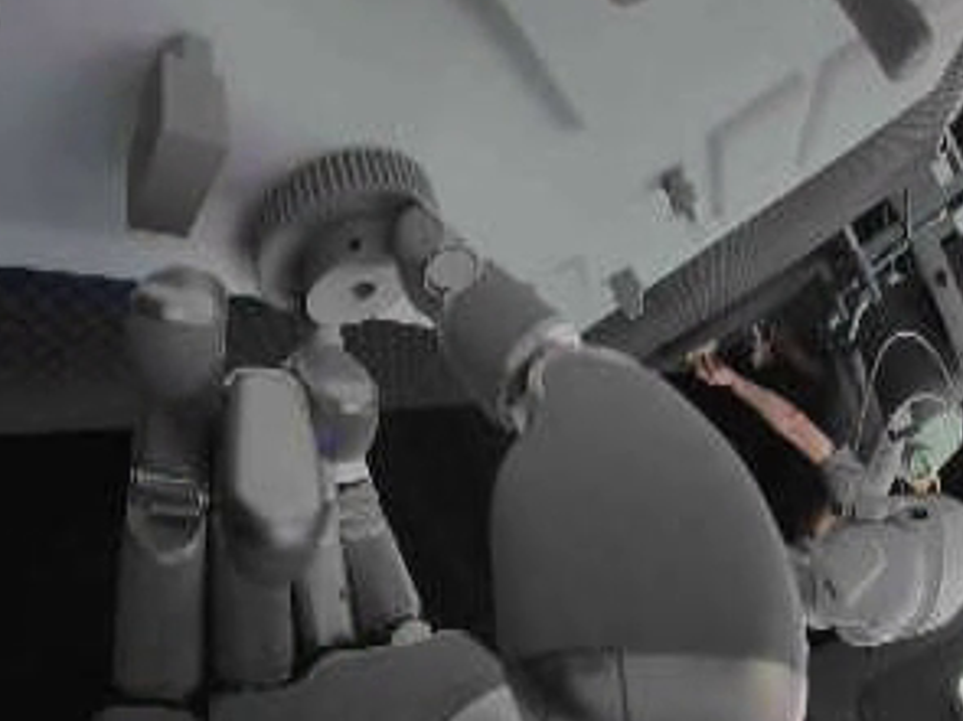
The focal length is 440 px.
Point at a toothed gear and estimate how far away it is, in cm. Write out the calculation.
Position in the image: (315, 197)
Edge pixels: (258, 263), (407, 157)
Apparent size = sqrt((407 - 258)**2 + (263 - 157)**2) = 183 px
Physical size ~ 4.7 cm
Distance = focal length * physical size / apparent size = 440 * 4.7 / 183 = 11.3 cm
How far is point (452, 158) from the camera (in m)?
0.130
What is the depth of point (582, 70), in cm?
10.2
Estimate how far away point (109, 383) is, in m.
0.159
